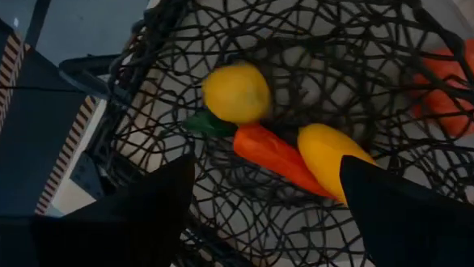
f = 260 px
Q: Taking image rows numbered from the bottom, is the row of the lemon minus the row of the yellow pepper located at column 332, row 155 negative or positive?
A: positive
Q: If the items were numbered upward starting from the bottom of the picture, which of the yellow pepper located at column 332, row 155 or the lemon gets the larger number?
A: the lemon
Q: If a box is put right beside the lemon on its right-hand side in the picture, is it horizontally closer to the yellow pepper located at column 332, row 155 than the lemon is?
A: yes
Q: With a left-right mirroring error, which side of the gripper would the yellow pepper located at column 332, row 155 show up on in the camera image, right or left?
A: left
